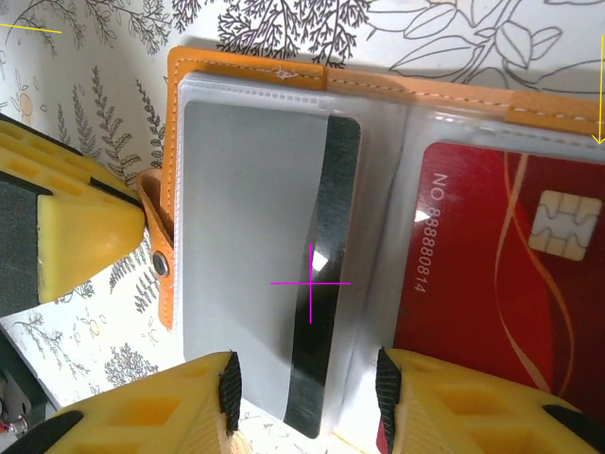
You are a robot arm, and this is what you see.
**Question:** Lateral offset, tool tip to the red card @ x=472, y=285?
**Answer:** right by 3.2 centimetres

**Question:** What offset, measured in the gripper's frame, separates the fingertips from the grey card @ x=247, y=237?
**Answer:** left by 1.7 centimetres / up by 2.7 centimetres / forward by 2.0 centimetres

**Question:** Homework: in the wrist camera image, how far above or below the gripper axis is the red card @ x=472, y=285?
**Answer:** up by 3.0 centimetres

